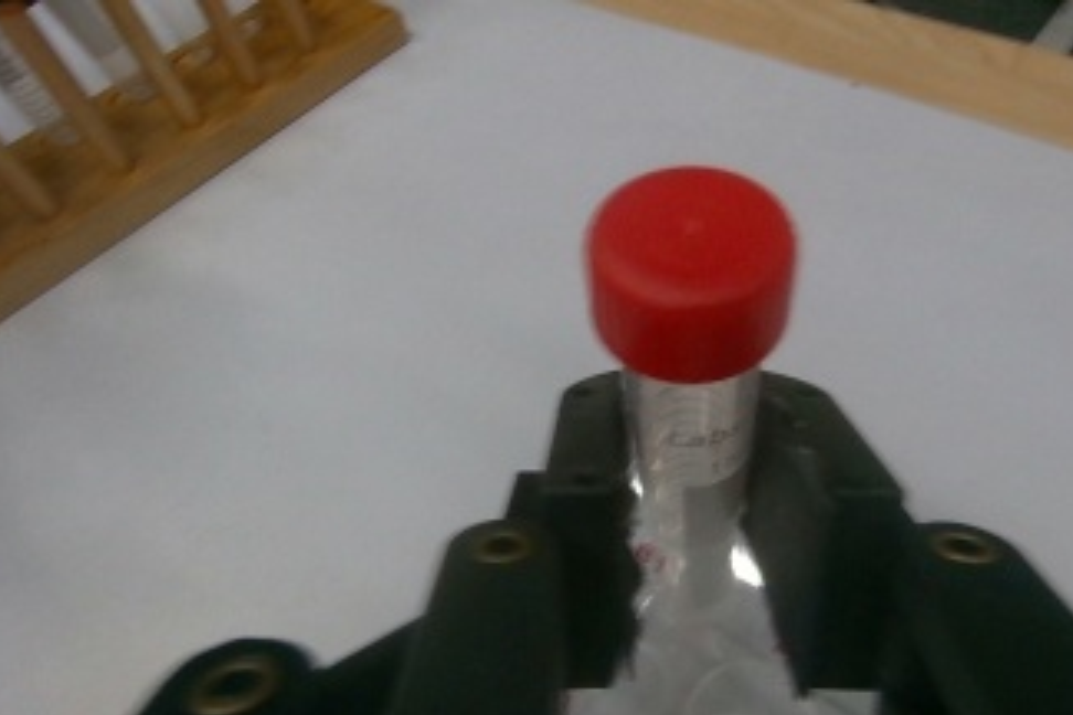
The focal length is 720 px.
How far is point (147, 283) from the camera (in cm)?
25.3
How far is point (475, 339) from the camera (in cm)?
22.7
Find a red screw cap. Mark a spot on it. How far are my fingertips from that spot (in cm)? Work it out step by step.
Where the fingertips would meet: at (675, 438), depth: about 11.2 cm
Red screw cap: at (690, 253), depth: about 5.6 cm
Forward = object depth - fingertip depth = 5.6 - 11.2 = -5.6 cm
Right of the fingertips: about -0.3 cm
Down from the fingertips: about -1.8 cm
Distance = sqrt(forward^2 + right^2 + down^2) = sqrt((-5.6)^2 + (-0.3)^2 + (-1.8)^2) = 5.9 cm
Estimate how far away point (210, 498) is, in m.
0.201
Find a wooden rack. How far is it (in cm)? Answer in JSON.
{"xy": [48, 203], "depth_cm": 24.9}
